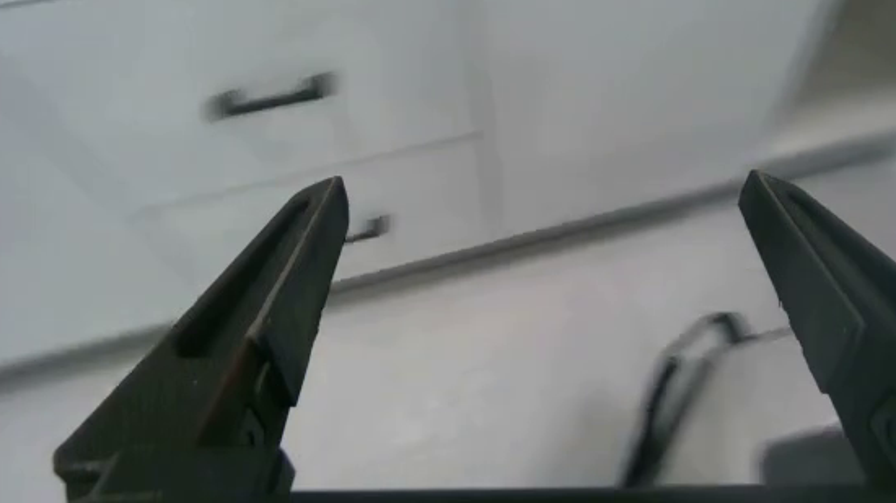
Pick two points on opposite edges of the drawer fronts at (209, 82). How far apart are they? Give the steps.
Actual size ≈ 36.1 cm
Endpoints: (24, 117), (459, 37)
Size in pixels = sqrt((459 - 24)^2 + (117 - 37)^2) = 442 px
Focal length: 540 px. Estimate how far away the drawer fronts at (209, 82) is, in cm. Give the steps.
Depth = focal length * actual size / size in pixels = 540 * 36.1 / 442 = 44.1 cm
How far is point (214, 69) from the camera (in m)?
0.44
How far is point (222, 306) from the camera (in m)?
0.09
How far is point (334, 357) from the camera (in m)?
0.77
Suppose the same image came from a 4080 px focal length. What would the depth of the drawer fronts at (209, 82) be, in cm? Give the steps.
Depth = focal length * actual size / size in pixels = 4080 * 36.1 / 442 = 333.2 cm
